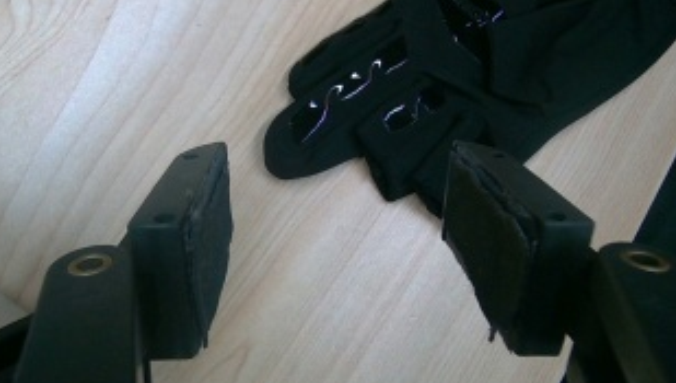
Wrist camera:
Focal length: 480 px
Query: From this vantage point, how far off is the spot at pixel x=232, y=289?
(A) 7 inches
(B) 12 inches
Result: (A)
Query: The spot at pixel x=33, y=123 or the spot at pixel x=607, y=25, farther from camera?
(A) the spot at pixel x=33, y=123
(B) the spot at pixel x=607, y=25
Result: (B)
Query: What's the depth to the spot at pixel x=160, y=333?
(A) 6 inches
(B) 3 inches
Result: (B)
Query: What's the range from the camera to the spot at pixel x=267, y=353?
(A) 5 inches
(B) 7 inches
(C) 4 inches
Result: (B)
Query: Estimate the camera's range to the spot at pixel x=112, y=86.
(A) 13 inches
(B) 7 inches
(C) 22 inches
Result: (B)
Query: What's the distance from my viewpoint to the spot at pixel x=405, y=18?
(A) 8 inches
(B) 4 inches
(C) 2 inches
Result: (A)
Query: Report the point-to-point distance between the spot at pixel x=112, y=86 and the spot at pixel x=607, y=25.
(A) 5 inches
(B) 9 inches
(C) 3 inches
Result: (B)
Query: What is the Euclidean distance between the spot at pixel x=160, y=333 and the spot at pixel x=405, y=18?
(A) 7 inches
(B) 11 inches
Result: (A)
